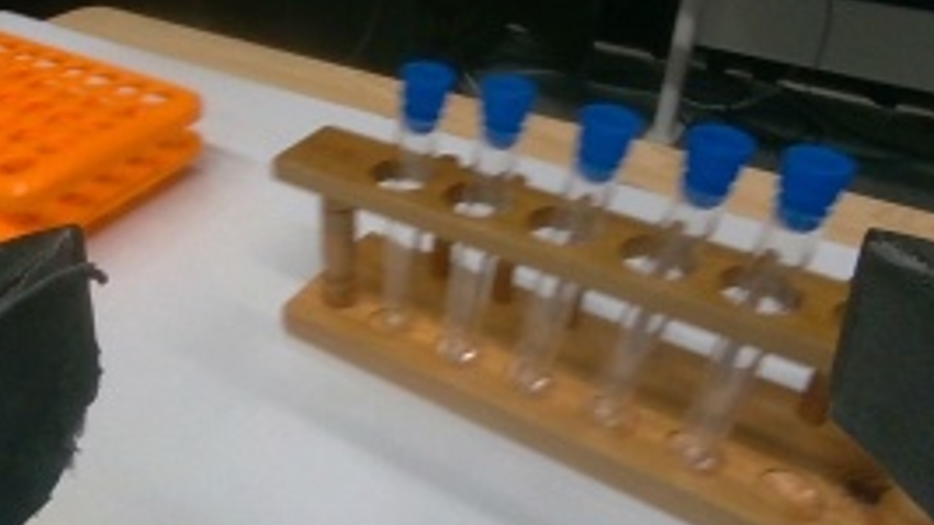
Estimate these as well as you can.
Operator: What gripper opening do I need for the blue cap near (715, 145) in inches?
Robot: Approx. 0.6in.
